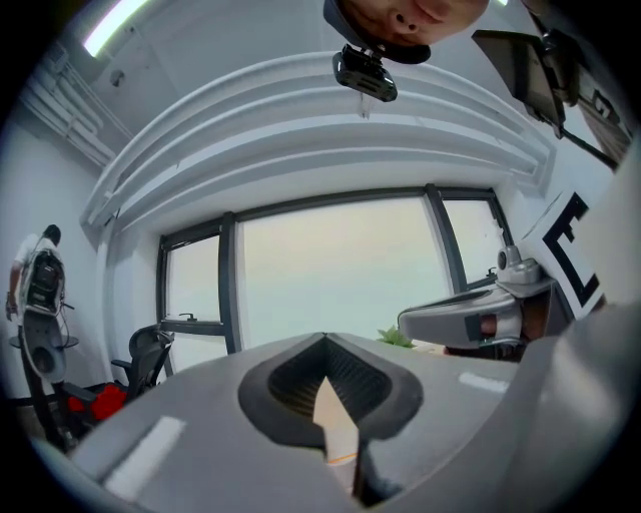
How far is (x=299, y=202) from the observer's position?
1.06 metres

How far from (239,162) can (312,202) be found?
0.58 meters

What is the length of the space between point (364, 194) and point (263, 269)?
2.982 feet

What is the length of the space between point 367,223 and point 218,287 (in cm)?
116.1

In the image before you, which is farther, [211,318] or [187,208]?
[211,318]

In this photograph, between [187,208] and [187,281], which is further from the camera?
[187,281]

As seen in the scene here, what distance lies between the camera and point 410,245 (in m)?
0.99

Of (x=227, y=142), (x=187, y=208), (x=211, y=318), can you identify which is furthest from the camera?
(x=211, y=318)

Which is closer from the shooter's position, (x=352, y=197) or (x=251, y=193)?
(x=251, y=193)

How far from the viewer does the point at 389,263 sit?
0.98m

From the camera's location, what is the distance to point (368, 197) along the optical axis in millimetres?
1056

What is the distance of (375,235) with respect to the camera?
3.368ft

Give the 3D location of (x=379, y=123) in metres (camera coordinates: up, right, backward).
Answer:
(0.802, 0.343, -0.702)

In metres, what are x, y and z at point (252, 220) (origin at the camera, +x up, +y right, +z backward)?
(0.288, -0.551, -1.127)

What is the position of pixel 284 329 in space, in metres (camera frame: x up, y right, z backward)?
(-0.497, -0.254, -0.963)

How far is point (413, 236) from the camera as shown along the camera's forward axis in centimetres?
100.6

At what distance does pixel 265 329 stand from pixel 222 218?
91.0cm

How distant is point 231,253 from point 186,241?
550mm

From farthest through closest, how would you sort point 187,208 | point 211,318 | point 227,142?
point 211,318
point 187,208
point 227,142

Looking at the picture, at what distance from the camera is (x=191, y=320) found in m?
0.97

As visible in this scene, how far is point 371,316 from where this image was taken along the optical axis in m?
0.93

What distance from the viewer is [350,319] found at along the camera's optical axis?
939mm

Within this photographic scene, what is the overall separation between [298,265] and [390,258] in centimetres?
63.3
